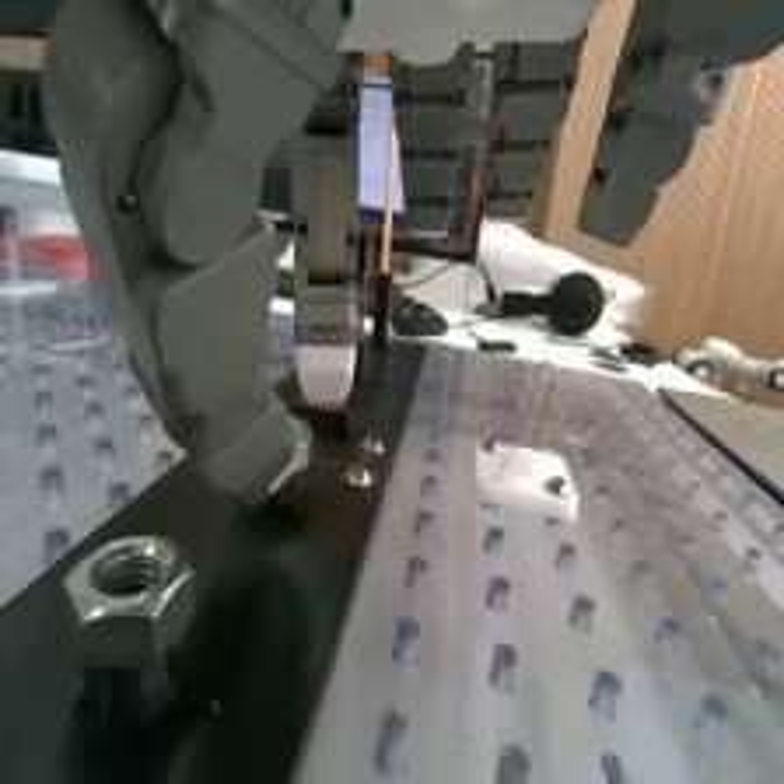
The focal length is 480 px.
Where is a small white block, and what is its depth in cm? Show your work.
Pixel: (526, 481)
Edge pixels: (477, 470), (576, 490)
Size in pixels = sqrt((576 - 477)**2 + (490 - 470)**2) = 101 px
Actual size ~ 3.7 cm
Depth = focal length * actual size / size in pixels = 480 * 3.7 / 101 = 17.6 cm
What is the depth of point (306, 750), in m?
0.087
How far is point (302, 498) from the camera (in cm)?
15.2
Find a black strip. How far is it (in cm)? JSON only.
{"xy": [264, 684], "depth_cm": 9.3}
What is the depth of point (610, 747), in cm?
10.0
